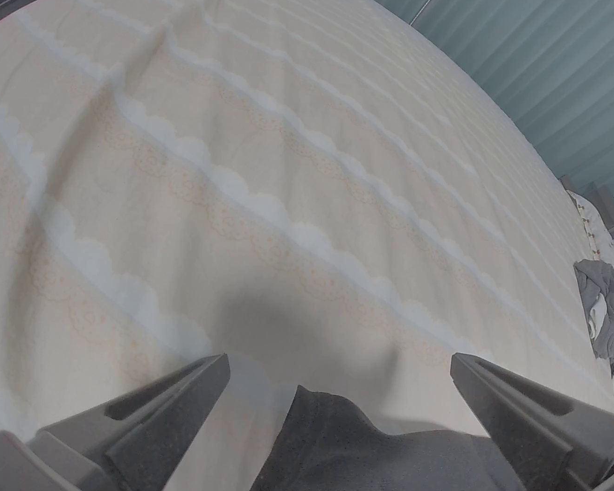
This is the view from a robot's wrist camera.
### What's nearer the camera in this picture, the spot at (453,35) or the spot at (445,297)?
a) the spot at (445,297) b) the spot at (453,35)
a)

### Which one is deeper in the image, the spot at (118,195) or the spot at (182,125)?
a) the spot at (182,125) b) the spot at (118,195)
a)

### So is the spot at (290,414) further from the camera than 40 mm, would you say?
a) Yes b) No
a)

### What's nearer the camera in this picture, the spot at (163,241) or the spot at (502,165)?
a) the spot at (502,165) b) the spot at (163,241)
b)

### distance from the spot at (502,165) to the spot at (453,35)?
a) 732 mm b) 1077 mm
b)

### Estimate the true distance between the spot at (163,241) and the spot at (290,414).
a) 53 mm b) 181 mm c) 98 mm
c)

